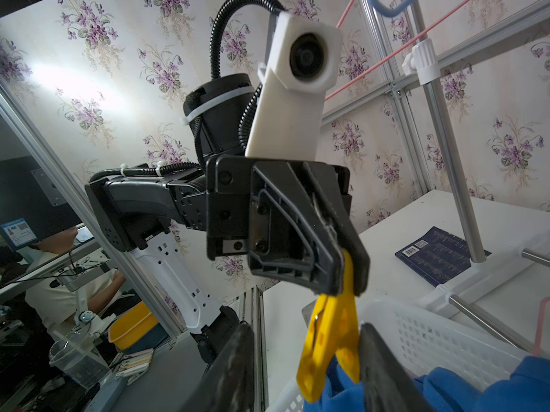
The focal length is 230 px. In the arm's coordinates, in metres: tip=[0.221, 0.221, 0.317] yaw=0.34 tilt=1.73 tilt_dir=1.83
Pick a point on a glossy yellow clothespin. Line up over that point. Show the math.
Glossy yellow clothespin: at (332, 338)
Where the gripper would land: (314, 355)
Gap right in the picture ≈ 0.009 m
Gap up in the picture ≈ 0.000 m
Picture right, in the arm's axes = (cos(yaw), sin(yaw)) = (cos(0.34), sin(0.34)) = (0.943, 0.333)
Picture up, in the arm's axes = (-sin(yaw), cos(yaw)) = (-0.333, 0.943)
Move = gap right × picture right + gap up × picture up = 0.009 × (0.943, 0.333) + 0.000 × (-0.333, 0.943) = (0.008, 0.003) m
New position = tip + move = (0.221, 0.221) + (0.008, 0.003) = (0.229, 0.224) m
Distance to move = √(0.008² + 0.003²) = 0.009 m
Lined up already (within 0.02 m)? 0.009 < 0.02, so yes
